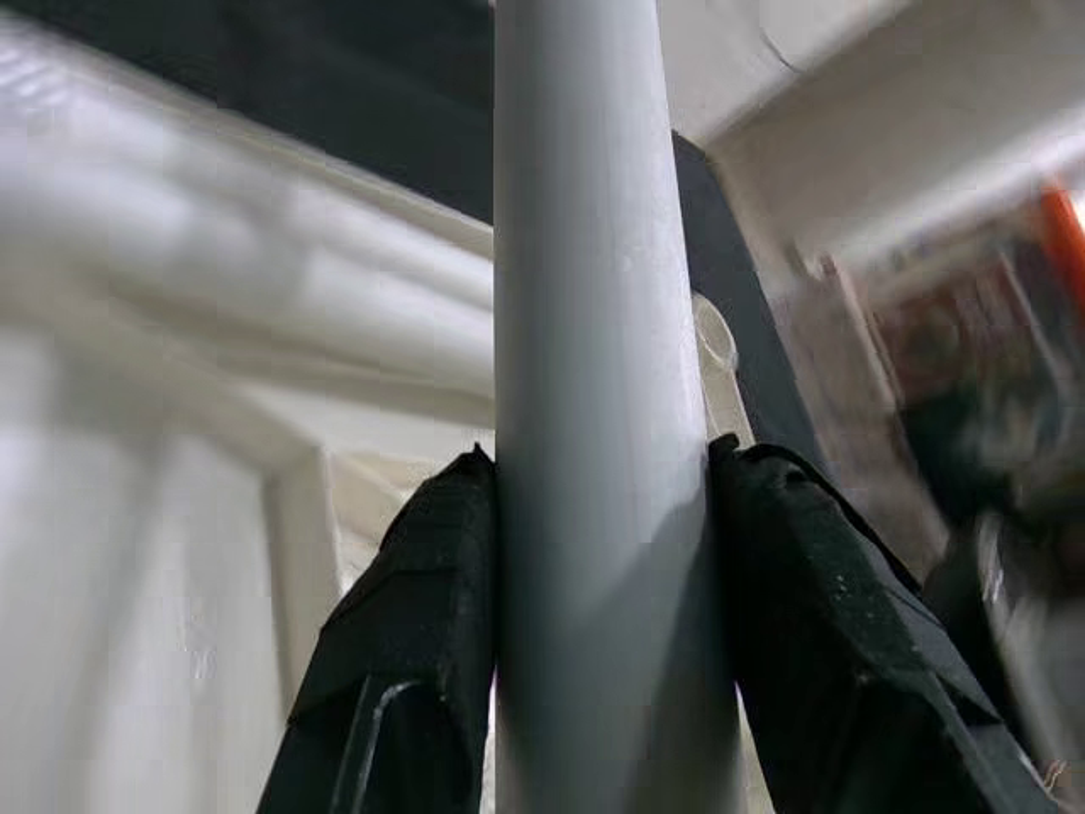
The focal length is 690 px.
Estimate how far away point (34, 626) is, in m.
0.18
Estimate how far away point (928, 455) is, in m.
0.93
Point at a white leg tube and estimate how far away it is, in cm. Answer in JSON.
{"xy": [616, 691], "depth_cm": 7.6}
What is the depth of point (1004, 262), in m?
0.94
